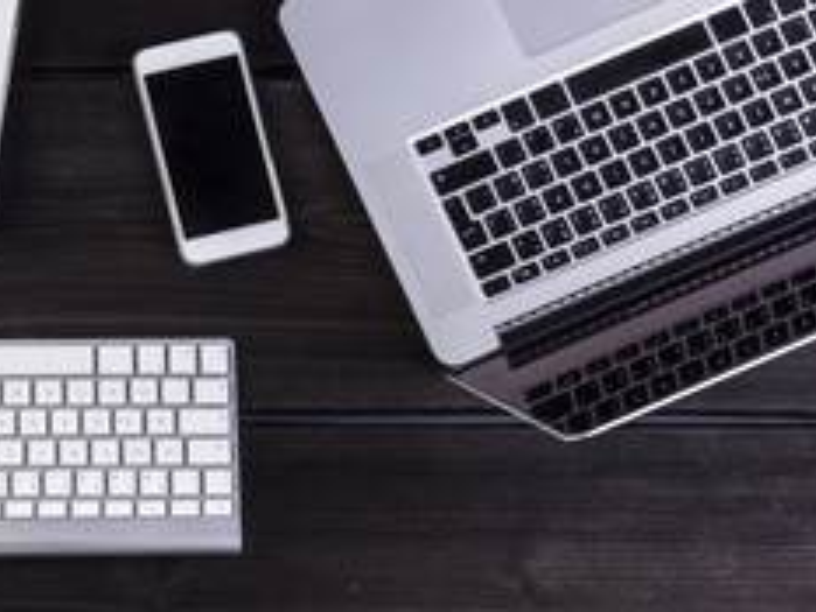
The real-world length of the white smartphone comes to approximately 0.13 m.
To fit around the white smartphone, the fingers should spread 0.06 m.
